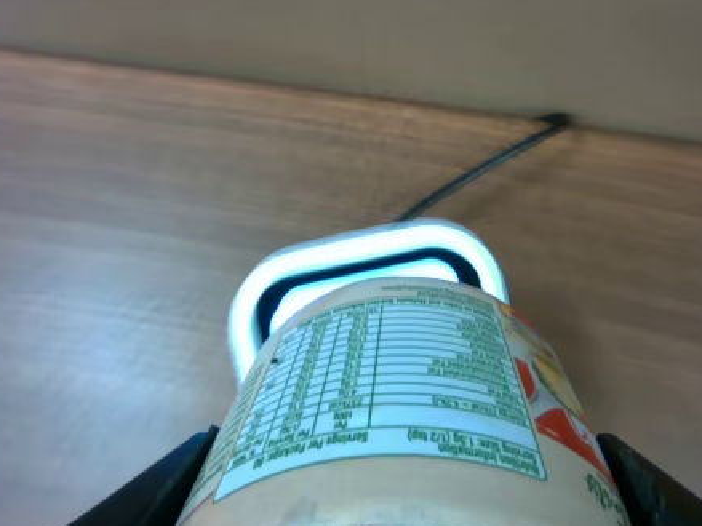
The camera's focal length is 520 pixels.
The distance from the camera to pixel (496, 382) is 0.073m.
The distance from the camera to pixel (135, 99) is 0.313m.
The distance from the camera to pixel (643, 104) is 0.248m.
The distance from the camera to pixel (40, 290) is 0.282m.
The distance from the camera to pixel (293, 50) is 0.278m.
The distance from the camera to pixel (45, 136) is 0.312m.
